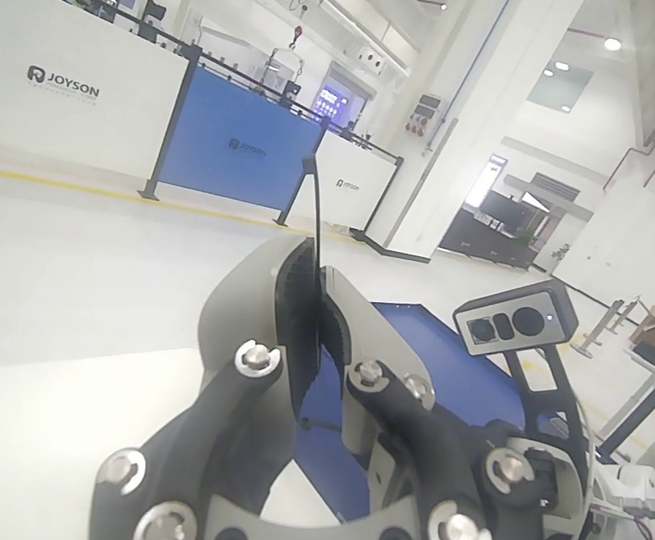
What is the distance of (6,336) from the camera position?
4.388 ft

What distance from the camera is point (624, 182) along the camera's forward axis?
20.108 feet

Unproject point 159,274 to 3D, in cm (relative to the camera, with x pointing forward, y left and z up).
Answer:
(218.7, 94.4, -2.5)

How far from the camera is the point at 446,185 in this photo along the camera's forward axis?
15.380ft

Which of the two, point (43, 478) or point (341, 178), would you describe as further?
point (341, 178)

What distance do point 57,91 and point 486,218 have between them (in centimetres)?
577.1

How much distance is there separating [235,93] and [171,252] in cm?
143.1

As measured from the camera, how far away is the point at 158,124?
2841 mm

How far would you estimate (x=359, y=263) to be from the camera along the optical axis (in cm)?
417.2

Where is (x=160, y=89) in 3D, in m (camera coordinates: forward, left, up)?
(2.711, 1.169, 1.268)

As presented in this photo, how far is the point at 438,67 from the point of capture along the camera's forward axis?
4358 millimetres

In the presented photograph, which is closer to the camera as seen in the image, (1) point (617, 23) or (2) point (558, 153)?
(1) point (617, 23)

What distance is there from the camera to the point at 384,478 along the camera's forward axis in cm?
8.5

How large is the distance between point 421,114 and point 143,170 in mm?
3070

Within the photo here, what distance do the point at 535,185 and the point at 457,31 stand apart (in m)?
3.23

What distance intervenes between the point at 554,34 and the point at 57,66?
4803mm

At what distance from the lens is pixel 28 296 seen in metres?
1.56

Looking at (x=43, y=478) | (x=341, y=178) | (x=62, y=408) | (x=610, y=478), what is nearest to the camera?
(x=610, y=478)

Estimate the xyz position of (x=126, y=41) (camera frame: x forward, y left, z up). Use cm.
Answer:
(242.6, 127.2, 144.9)

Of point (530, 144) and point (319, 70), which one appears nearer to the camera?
point (319, 70)

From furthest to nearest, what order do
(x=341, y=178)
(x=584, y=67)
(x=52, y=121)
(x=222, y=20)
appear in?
1. (x=584, y=67)
2. (x=222, y=20)
3. (x=341, y=178)
4. (x=52, y=121)

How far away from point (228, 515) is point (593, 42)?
738.9 cm

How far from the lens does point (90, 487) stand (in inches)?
15.86
